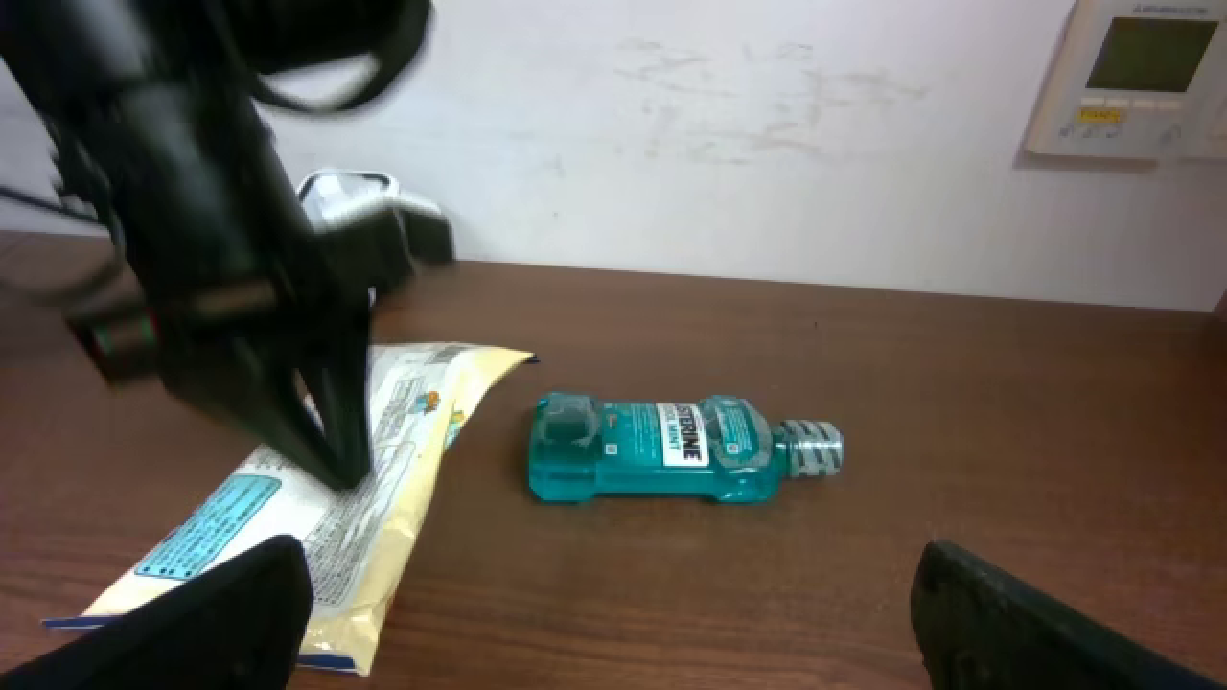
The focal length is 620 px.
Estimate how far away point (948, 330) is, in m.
0.549
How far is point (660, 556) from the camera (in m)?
0.312
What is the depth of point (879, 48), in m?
0.518
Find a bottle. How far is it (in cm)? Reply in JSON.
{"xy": [673, 447], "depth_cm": 33.4}
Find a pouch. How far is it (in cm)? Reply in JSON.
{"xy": [346, 528], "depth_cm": 27.0}
